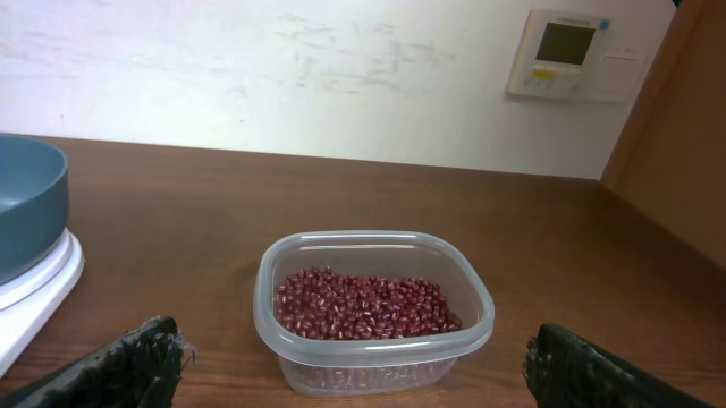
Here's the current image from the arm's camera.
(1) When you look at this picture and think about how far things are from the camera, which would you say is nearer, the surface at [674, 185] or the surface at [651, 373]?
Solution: the surface at [651, 373]
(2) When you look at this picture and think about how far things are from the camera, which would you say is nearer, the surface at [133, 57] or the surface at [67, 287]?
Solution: the surface at [67, 287]
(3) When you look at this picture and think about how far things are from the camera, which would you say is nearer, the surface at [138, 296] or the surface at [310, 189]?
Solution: the surface at [138, 296]
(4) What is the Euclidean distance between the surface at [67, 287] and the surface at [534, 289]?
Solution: Estimated: 17.1 inches.
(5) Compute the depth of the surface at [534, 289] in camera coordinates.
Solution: I'd estimate 15.5 inches.
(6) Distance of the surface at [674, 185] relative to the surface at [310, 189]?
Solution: Roughly 22.0 inches.
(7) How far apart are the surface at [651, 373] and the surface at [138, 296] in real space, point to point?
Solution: That's roughly 17.6 inches.
